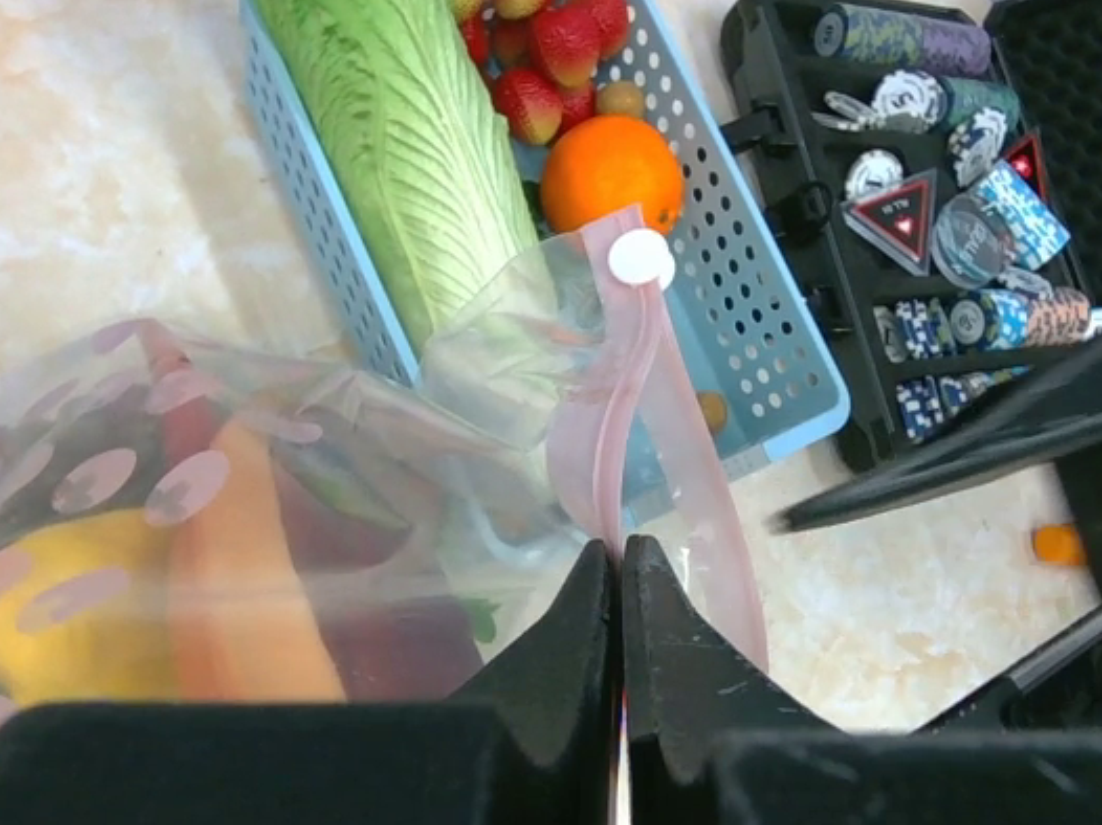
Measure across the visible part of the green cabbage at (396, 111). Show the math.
Physical size ≈ 7.0 cm
Edge pixels: (324, 145), (478, 74)
Apparent size = √((478 - 324)² + (145 - 74)²) = 170 px
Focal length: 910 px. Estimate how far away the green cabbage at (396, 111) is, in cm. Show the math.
Depth = focal length · physical size / apparent size = 910 · 7.0 / 170 = 37.5 cm
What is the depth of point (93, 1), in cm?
43.6
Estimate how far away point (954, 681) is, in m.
0.546
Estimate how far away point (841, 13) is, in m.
0.583
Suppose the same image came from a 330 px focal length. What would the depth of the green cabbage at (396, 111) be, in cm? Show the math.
Depth = focal length · physical size / apparent size = 330 · 7.0 / 170 = 13.6 cm
